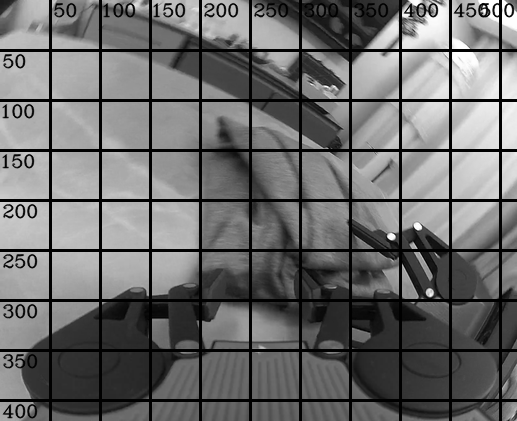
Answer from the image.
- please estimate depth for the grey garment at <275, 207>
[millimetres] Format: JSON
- {"result_mm": 197}
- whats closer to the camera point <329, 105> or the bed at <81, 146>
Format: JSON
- {"result": "bed at <81, 146>"}
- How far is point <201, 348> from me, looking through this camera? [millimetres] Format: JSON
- {"result_mm": 60}
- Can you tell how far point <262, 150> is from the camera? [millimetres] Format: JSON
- {"result_mm": 225}
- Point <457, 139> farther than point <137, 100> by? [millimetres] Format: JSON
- {"result_mm": 1009}
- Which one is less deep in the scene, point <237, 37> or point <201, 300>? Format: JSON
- {"result": "point <201, 300>"}
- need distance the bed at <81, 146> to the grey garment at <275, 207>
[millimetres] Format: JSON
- {"result_mm": 190}
